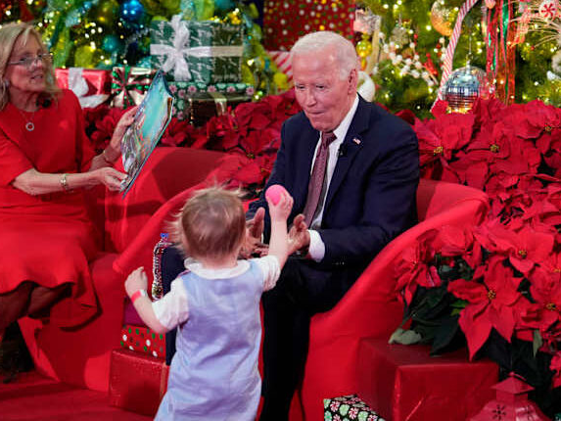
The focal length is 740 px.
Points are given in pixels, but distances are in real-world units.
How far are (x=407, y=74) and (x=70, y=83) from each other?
255 centimetres

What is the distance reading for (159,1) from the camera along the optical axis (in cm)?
609

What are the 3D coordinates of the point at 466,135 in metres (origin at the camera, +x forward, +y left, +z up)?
(2.80, -0.70, 0.28)

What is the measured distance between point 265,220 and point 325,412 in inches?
29.2

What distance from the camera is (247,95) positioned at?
485 cm

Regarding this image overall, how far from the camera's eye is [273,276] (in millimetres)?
1993

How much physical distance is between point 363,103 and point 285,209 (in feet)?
2.34

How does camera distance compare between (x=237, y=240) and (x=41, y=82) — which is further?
(x=41, y=82)

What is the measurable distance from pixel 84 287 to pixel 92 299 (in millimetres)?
58

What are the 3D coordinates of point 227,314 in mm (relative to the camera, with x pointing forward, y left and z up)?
(1899, 137, -270)

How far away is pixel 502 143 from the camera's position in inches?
108

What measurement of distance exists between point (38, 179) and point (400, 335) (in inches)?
65.7

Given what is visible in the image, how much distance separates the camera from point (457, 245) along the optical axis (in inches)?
82.3

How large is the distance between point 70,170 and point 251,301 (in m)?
1.63

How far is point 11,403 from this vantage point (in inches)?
117

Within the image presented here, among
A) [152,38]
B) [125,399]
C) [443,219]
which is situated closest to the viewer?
[443,219]

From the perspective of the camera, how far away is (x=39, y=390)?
10.3ft

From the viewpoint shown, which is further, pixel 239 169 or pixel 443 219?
pixel 239 169

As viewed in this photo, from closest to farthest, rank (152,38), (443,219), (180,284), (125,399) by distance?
(180,284) → (443,219) → (125,399) → (152,38)

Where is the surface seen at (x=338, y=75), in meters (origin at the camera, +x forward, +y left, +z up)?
(2.46, -0.19, 0.45)

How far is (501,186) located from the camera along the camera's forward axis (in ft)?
8.80

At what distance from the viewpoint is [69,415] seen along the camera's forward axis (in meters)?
2.88

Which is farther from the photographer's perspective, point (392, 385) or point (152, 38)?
point (152, 38)
